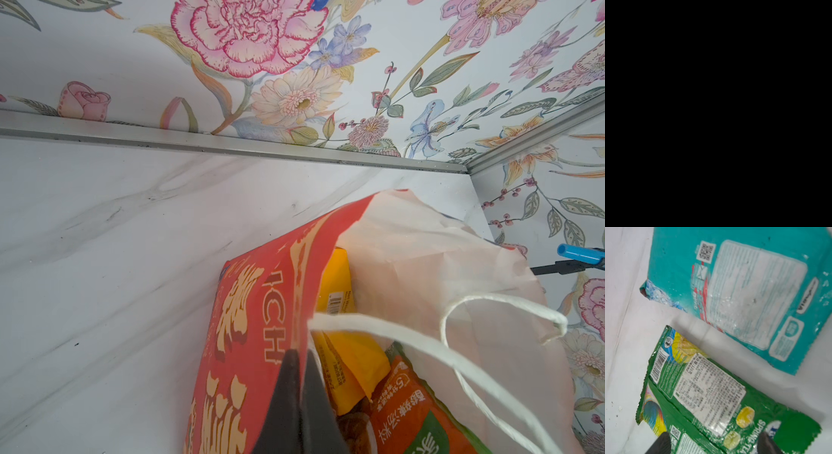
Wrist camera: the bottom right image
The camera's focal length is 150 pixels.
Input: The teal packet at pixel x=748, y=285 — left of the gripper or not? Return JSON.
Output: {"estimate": false}
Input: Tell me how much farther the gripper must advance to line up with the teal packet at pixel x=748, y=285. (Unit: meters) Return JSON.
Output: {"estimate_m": 0.049}
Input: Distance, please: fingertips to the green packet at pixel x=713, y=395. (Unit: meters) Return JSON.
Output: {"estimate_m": 0.041}
